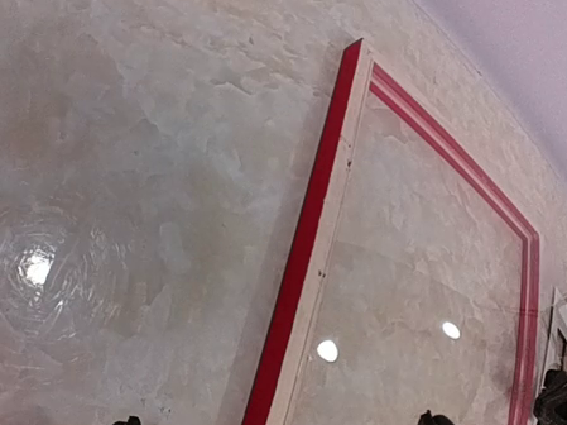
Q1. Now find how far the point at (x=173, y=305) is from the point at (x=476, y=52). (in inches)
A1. 19.4 inches

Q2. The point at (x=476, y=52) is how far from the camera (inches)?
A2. 20.0 inches

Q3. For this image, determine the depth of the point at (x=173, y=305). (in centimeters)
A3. 20.5 centimeters

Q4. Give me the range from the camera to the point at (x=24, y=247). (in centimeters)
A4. 16.7 centimeters

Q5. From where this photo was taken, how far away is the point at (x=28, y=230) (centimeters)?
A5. 17.0 centimeters

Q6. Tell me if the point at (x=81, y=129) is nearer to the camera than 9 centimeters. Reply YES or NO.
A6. NO

